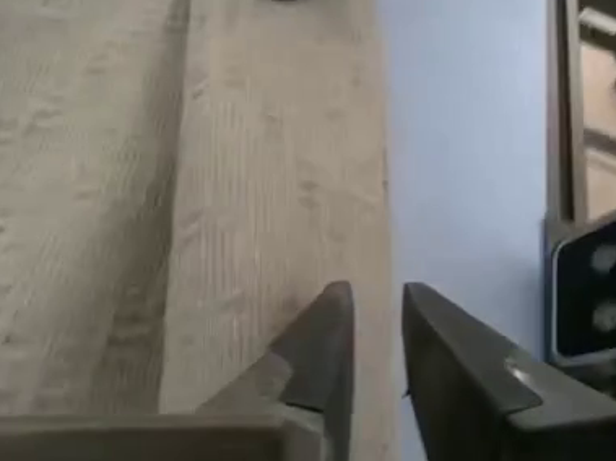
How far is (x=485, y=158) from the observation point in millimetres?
205

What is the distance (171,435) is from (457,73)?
218mm

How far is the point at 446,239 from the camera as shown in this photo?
183 mm

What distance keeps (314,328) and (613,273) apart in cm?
10.9

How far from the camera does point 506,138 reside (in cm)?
21.3

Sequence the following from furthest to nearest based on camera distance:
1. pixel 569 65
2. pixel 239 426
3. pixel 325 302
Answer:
pixel 569 65
pixel 325 302
pixel 239 426

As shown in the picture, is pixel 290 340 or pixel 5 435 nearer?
pixel 5 435

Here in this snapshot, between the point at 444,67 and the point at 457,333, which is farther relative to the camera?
the point at 444,67

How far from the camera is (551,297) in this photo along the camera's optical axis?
0.580 ft

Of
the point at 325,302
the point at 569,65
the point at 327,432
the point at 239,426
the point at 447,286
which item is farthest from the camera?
the point at 569,65

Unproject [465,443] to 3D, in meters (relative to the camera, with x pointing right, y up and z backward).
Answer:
(0.021, -0.028, -0.070)

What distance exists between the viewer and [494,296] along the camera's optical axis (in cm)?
17.8

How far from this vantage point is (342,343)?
7.9 cm

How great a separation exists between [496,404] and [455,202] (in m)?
0.139

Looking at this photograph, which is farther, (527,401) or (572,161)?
(572,161)

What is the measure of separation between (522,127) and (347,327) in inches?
6.61

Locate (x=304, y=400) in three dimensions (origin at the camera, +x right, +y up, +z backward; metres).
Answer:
(0.000, -0.020, -0.062)

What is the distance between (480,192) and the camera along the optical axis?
0.644 ft

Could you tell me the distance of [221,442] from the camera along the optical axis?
36 millimetres

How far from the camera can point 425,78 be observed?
0.712 ft

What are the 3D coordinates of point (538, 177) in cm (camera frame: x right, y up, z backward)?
(9.3, 2.1, -20.7)

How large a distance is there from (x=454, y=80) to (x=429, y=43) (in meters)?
0.022

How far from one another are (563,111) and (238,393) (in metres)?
0.220
